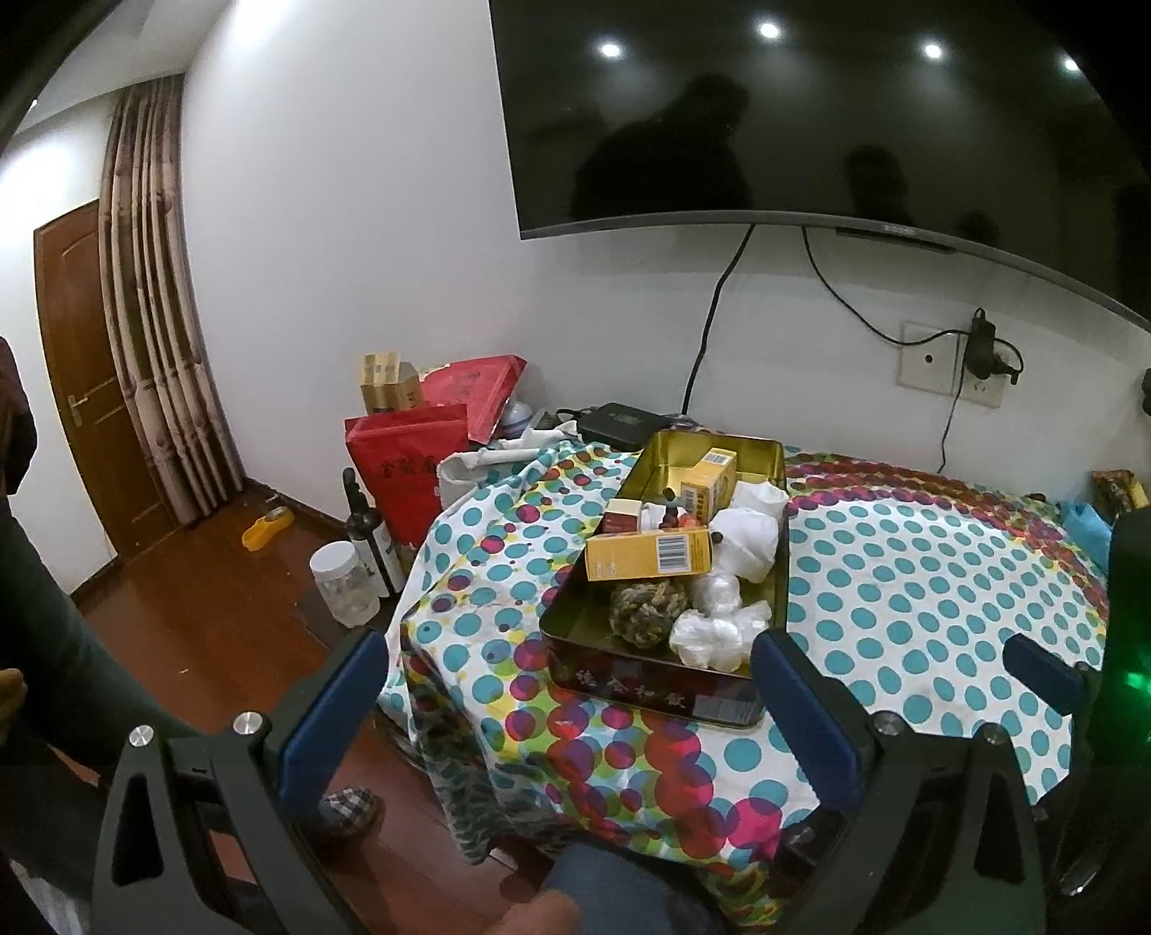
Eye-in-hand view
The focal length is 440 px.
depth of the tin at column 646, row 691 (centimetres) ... 25.4
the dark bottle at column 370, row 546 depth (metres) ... 0.551
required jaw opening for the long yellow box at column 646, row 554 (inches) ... 1.3
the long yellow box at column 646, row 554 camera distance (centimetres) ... 29.4
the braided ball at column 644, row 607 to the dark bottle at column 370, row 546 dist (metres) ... 0.412
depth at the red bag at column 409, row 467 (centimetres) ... 54.8
